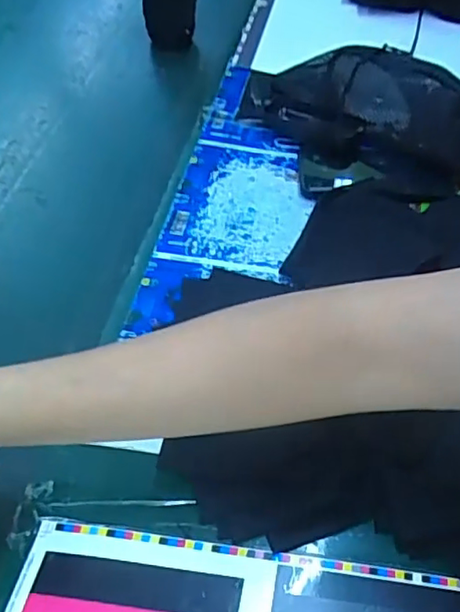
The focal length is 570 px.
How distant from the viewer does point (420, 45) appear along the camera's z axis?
2.561ft

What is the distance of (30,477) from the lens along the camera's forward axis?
400mm

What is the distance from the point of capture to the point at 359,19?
85.0 cm

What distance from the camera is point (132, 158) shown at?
0.676 metres

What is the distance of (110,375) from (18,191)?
36.9 centimetres

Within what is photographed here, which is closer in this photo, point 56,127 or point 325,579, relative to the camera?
point 325,579

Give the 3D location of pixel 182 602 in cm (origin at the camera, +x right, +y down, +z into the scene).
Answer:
(-2.9, 18.3, 33.3)

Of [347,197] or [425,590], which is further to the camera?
[347,197]

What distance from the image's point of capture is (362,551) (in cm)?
34.5

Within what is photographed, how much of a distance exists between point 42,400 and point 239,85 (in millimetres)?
525

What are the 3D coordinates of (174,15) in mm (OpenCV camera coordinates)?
(-60, -344, 756)

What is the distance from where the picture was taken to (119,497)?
380 mm

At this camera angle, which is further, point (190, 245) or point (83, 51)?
point (83, 51)

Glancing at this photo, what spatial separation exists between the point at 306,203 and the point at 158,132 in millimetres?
219

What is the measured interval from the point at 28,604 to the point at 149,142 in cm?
50.7

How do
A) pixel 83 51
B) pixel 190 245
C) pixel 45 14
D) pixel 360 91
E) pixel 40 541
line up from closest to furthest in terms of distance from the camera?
pixel 40 541
pixel 190 245
pixel 360 91
pixel 83 51
pixel 45 14

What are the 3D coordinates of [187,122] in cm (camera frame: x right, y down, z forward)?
(-4.4, -20.9, 71.2)

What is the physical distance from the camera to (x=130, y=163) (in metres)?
0.671

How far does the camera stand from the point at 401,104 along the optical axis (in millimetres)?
625

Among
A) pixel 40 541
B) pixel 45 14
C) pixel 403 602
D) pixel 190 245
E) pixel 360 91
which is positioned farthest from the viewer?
pixel 45 14

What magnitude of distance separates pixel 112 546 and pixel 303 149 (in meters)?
0.440

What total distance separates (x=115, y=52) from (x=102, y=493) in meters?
0.591

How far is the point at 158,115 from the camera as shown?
713mm
